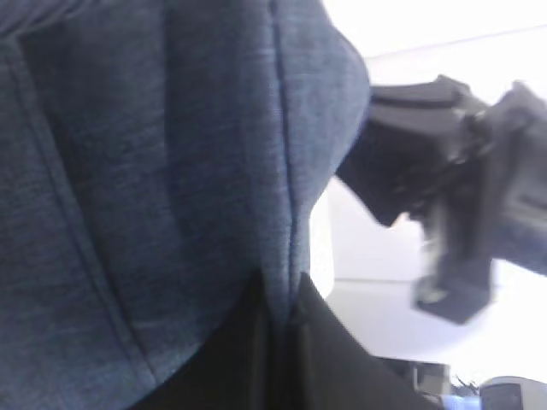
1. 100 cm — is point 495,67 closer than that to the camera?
yes
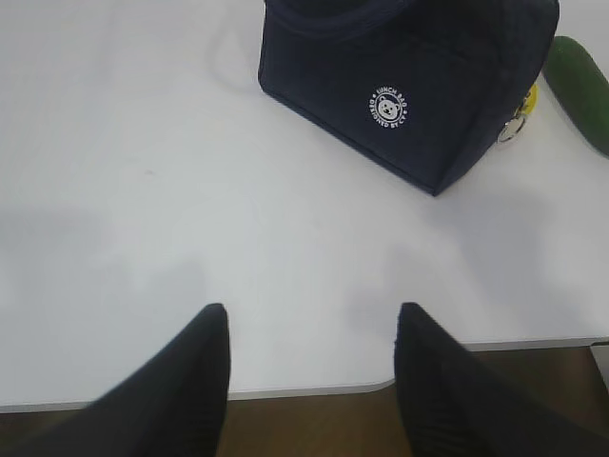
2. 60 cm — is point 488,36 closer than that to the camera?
yes
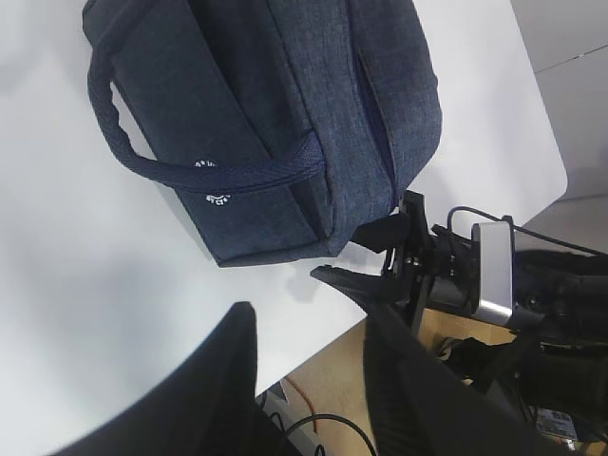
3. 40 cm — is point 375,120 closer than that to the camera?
yes
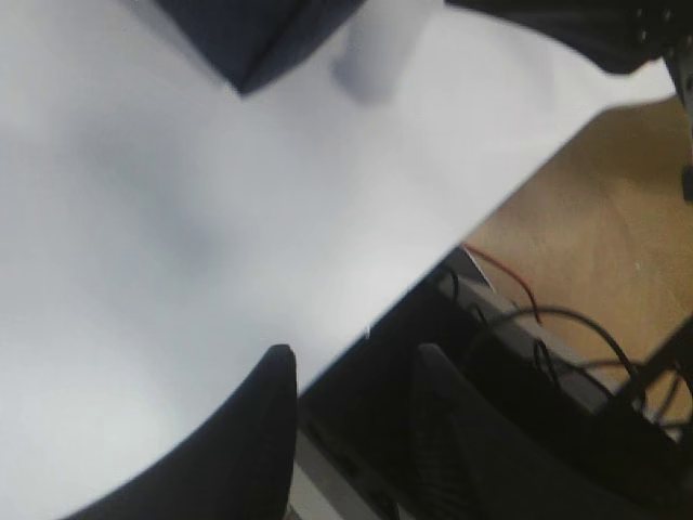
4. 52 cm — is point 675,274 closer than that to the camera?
no
